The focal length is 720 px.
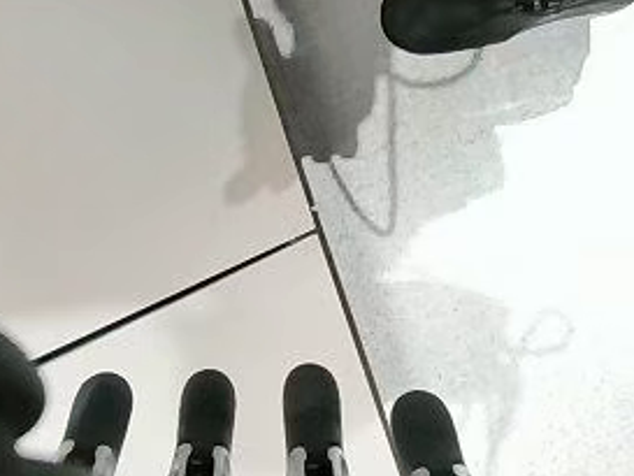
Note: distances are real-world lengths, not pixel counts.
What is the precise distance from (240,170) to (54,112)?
0.186 meters

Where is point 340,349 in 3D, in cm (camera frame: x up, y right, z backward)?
(-8.1, 1.6, -52.8)

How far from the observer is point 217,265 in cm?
37.2

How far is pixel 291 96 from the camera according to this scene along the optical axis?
0.613 metres

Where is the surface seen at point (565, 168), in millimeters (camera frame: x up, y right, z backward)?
(52, 185, -583)

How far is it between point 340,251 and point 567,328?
186 millimetres

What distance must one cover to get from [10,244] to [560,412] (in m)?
0.501

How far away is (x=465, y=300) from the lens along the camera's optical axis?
2.010 ft

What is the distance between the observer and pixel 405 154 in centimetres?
60.5

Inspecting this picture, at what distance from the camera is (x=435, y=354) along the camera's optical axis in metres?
0.623

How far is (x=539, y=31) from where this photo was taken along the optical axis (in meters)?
0.575

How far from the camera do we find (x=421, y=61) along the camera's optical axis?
594mm

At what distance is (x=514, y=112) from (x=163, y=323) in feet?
1.240

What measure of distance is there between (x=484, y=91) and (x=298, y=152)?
15.2cm

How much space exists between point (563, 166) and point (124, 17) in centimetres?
36.6

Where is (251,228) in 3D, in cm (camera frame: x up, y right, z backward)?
(0.6, -4.0, -43.8)

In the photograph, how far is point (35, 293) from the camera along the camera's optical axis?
230 mm

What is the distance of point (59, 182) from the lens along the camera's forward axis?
0.859 ft
